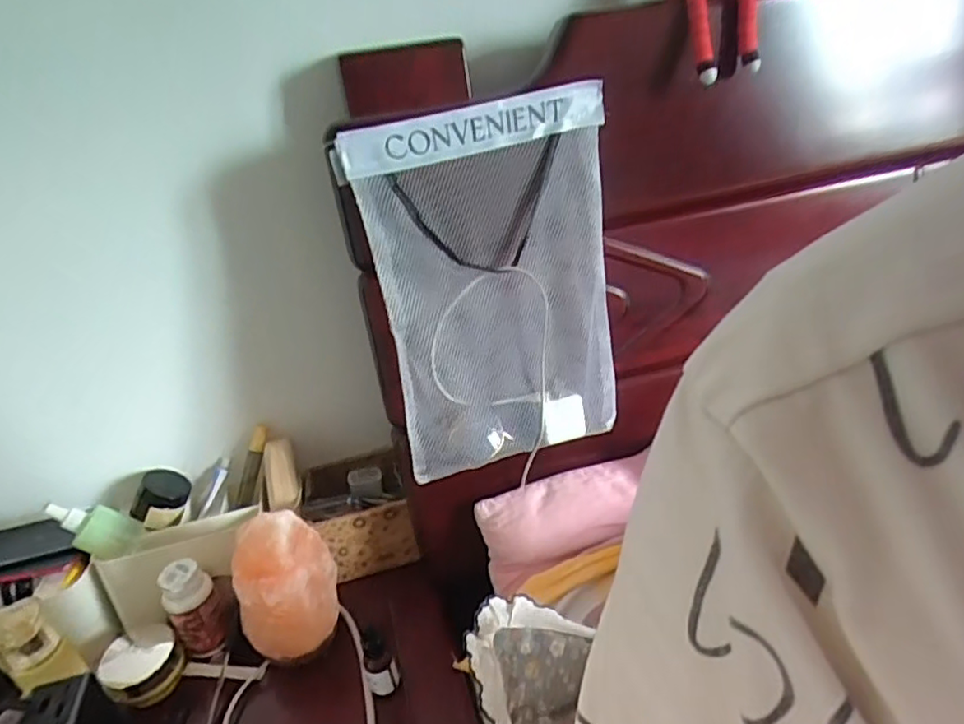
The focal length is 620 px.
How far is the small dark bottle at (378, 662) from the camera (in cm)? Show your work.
Edge pixels: (369, 626), (389, 696)
Real size: about 7.3 cm
Size in the image = sqrt((389 - 369)^2 + (696 - 626)^2) = 73 px
Depth = focal length * real size / size in the image = 620 * 7.3 / 73 = 62.0 cm
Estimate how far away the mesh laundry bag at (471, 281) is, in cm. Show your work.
Edge pixels: (458, 109), (529, 464)
Real size: about 35.2 cm
Size in the image = sqrt((529 - 458)^2 + (464 - 109)^2) = 362 px
Depth = focal length * real size / size in the image = 620 * 35.2 / 362 = 60.3 cm
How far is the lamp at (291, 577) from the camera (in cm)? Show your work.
Edge pixels: (285, 509), (285, 662)
Real size: about 16.0 cm
Size in the image = 662 - 509 = 153 px
Depth = focal length * real size / size in the image = 620 * 16.0 / 153 = 64.8 cm
